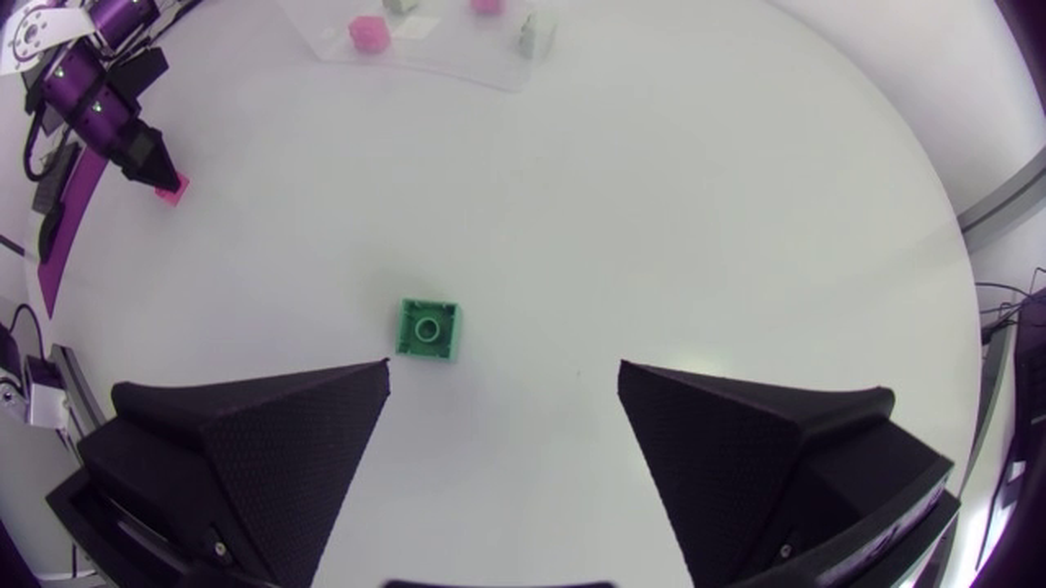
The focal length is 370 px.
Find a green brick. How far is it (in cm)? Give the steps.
Pixel: (430, 319)
Edges: (426, 356), (432, 303)
Apparent size = √((432 − 426)² + (356 − 303)²) = 53 px
True size ≈ 3.0 cm
Distance from the camera = focal length × true size / apparent size = 370 × 3.0 / 53 = 20.9 cm
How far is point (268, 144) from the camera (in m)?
0.270
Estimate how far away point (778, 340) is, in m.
0.210
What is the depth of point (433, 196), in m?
0.246
